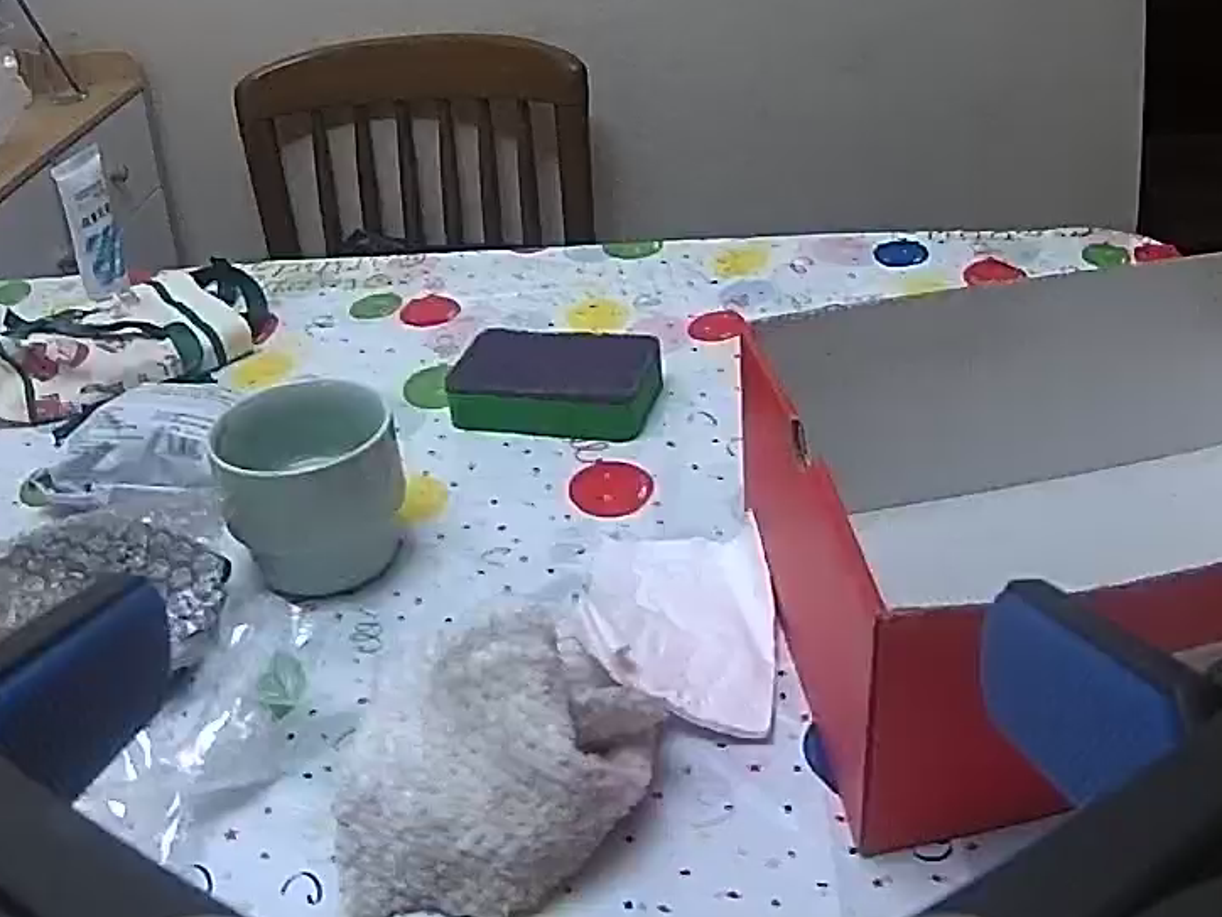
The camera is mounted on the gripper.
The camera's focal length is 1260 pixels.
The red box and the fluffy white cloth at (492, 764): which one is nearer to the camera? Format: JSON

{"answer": "fluffy white cloth"}

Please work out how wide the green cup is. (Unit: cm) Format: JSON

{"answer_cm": 7.7}

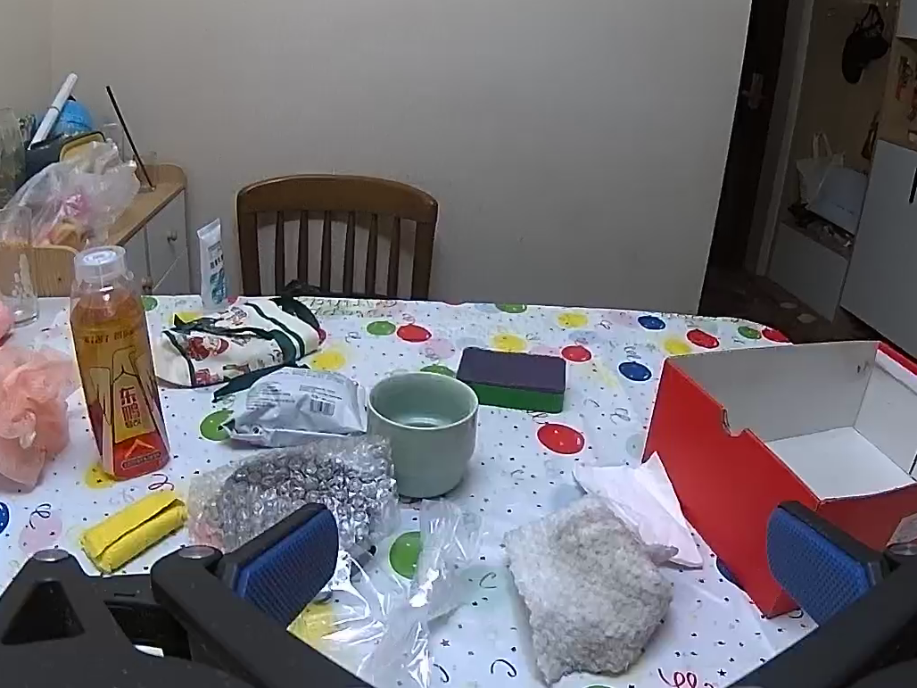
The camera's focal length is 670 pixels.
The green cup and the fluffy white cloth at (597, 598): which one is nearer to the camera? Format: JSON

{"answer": "fluffy white cloth"}

